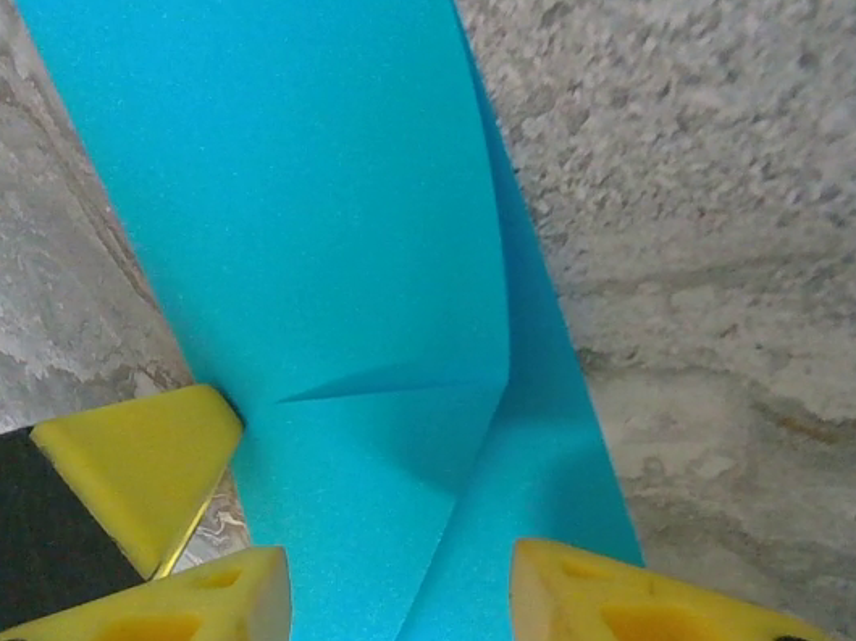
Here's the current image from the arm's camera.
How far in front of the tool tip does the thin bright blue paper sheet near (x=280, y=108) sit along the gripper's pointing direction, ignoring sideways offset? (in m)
Approx. 0.039 metres.

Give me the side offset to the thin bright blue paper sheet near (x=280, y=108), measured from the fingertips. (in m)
It's 0.019 metres to the left.

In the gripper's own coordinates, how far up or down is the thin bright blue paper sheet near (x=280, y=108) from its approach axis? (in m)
Just 0.061 metres up.

